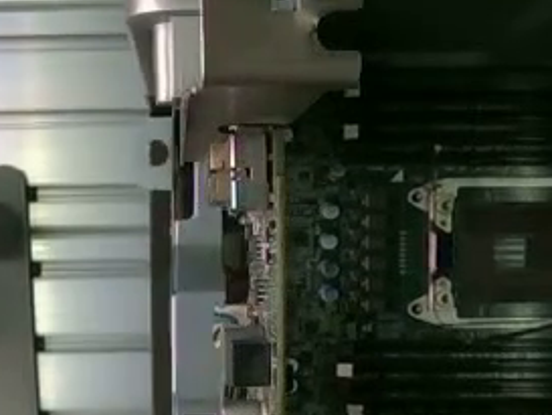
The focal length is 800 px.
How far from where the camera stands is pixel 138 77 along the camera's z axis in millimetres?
422

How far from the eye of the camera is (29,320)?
0.403m

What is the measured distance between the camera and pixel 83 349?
40.8cm

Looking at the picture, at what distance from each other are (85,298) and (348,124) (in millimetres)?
160

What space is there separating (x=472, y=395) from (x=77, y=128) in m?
0.245

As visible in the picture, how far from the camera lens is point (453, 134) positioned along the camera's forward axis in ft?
1.367

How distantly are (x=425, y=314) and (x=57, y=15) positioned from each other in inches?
9.64

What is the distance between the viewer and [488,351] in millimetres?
408

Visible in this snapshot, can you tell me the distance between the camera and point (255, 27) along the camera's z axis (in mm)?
124

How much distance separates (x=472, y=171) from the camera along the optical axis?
0.416 meters

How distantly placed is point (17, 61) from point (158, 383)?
184mm

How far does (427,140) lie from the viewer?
1.361 ft

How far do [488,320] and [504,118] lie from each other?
10.2 centimetres

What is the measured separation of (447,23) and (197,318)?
0.167 meters

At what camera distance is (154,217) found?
0.402 meters

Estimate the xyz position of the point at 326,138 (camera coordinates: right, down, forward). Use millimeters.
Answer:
(24, -33, 410)

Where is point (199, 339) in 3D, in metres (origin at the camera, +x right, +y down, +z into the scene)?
(-0.024, 0.042, 0.249)

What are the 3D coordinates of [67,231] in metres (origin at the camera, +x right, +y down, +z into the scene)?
(-0.110, 0.013, 0.413)
